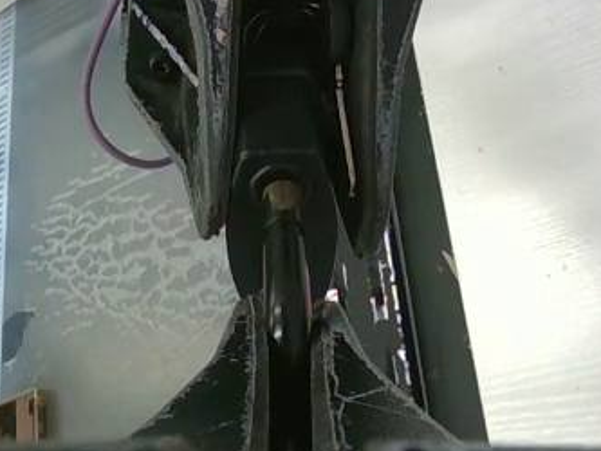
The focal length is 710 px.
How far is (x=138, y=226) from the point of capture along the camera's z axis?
0.659 meters

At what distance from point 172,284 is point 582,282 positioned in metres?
0.342

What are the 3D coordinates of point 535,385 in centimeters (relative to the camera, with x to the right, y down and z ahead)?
(14.2, 9.7, 42.4)

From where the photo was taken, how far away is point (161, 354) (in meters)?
0.604

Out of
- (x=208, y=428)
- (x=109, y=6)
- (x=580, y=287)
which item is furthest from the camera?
(x=109, y=6)

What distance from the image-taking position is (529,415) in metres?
0.422

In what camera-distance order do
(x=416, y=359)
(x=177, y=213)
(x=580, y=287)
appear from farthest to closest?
1. (x=177, y=213)
2. (x=416, y=359)
3. (x=580, y=287)

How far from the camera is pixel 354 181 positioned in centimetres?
16.9

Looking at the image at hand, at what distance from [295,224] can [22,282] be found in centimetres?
67.2

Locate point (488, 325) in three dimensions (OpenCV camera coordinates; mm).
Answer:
(120, 64, 450)

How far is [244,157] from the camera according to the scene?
0.155 m

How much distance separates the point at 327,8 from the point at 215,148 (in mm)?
61

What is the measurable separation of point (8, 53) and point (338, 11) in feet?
2.629

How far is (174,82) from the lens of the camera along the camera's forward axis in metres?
0.199

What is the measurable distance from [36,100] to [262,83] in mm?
715

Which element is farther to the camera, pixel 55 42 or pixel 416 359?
pixel 55 42

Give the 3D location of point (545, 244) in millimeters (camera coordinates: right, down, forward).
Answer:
(154, 12, 440)

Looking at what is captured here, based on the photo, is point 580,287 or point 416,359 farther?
point 416,359

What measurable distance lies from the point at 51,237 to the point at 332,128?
24.25 inches

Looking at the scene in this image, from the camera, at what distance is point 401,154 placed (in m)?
0.522

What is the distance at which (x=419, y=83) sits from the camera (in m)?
0.524

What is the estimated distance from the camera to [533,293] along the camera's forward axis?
1.439ft

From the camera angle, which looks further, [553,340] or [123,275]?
[123,275]
